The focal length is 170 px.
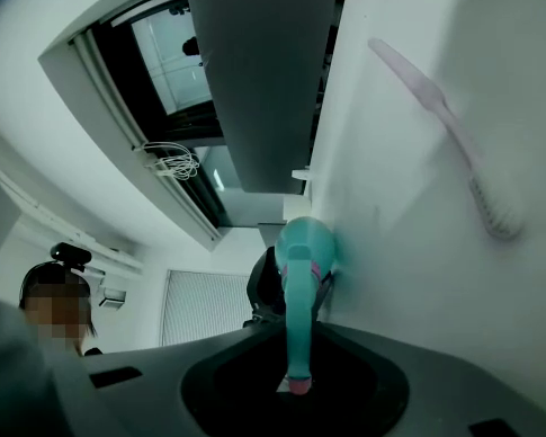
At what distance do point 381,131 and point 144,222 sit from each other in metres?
1.79

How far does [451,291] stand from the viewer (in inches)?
1.77

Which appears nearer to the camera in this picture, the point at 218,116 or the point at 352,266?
the point at 352,266

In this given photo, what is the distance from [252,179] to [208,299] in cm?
169.9

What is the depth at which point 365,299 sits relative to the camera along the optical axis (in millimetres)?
129

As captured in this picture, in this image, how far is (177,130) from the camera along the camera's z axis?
3.112ft

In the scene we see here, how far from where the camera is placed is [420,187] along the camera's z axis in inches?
2.91

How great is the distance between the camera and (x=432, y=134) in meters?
0.06

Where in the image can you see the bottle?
(309, 244)

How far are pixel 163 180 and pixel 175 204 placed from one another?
25.2 cm

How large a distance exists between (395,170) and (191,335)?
225.1 cm

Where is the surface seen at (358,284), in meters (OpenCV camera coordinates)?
(0.085, 0.066, 0.149)

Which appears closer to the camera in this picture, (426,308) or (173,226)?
(426,308)

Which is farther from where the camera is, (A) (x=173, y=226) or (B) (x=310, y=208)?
(A) (x=173, y=226)

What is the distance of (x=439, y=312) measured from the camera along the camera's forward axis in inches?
1.92

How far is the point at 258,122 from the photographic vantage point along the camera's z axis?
0.41m

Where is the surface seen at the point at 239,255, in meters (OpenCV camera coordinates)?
(-0.413, 0.433, 2.027)

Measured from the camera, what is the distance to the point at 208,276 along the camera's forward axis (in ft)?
6.29
